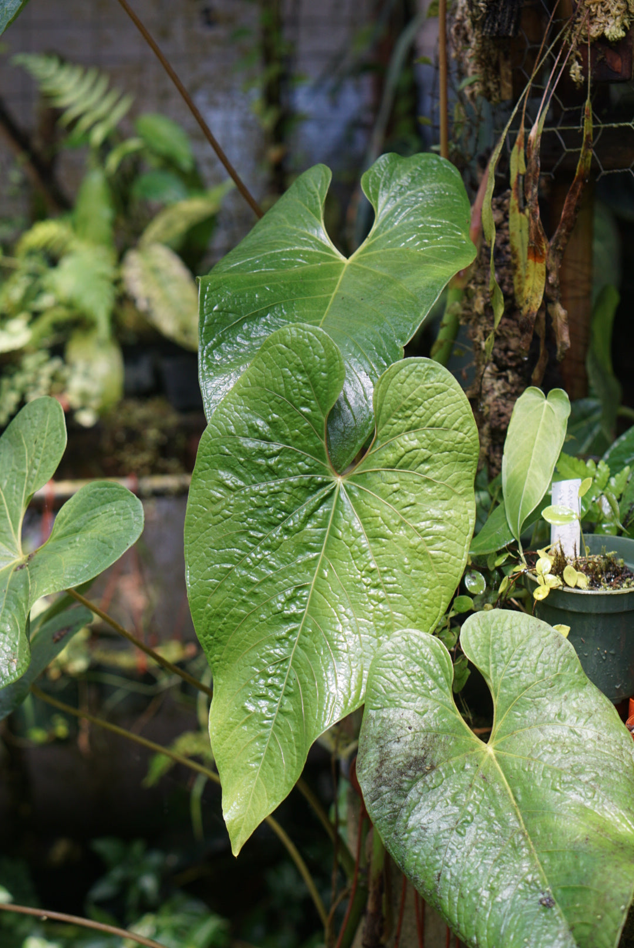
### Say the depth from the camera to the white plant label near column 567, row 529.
0.669 meters

